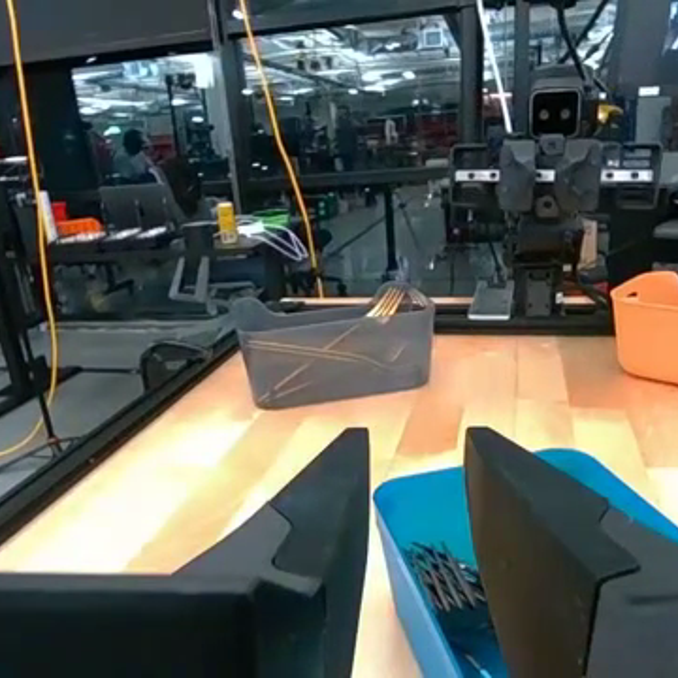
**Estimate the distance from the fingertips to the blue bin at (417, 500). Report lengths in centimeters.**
roughly 23.2 cm

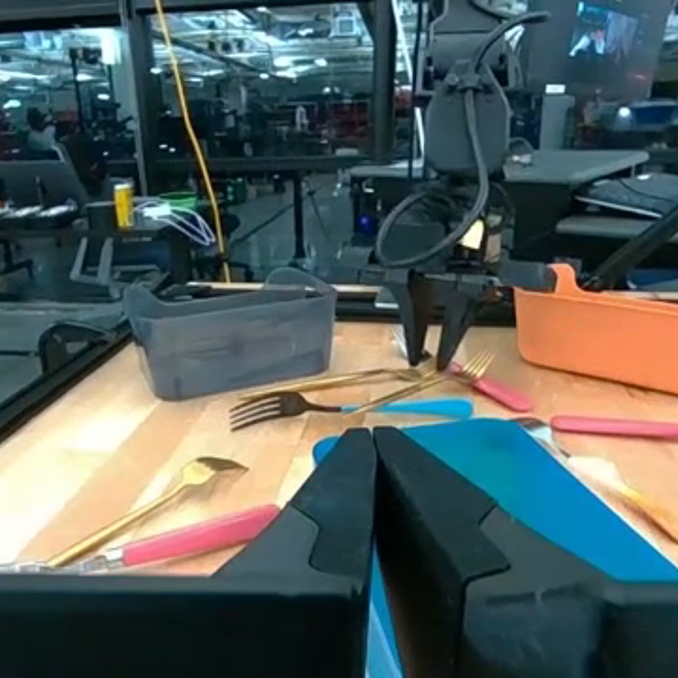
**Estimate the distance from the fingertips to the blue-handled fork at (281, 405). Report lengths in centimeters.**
roughly 42.1 cm

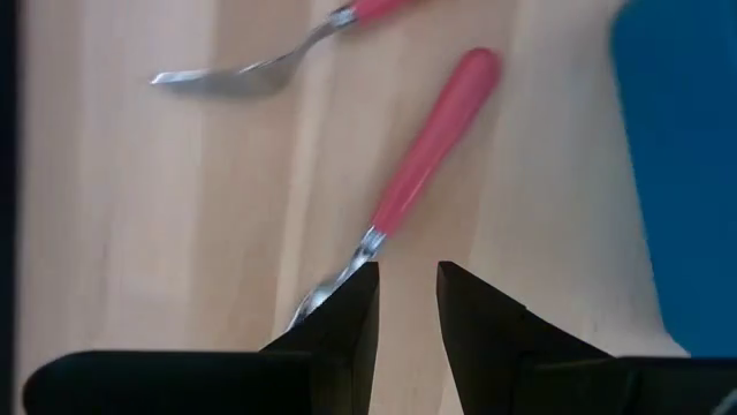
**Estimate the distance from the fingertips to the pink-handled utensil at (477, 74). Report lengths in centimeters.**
roughly 10.7 cm

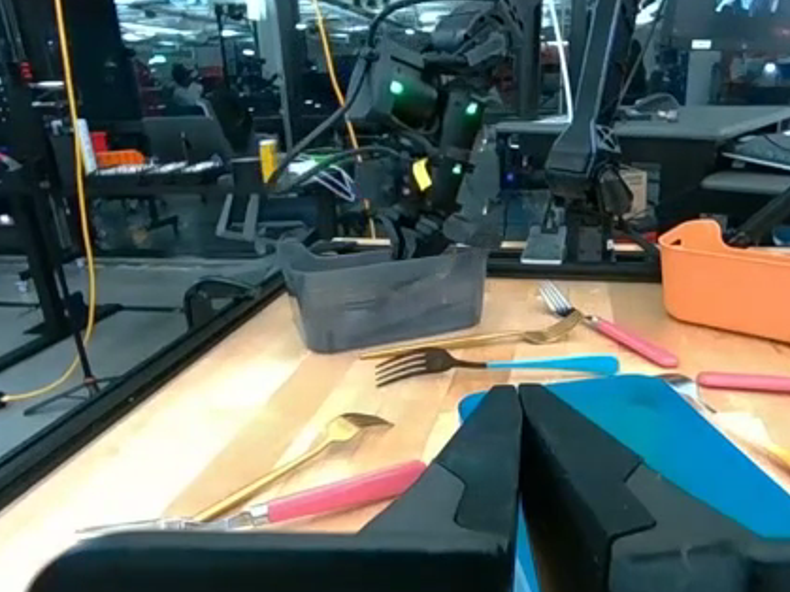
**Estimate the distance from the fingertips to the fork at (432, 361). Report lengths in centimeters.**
roughly 42.0 cm

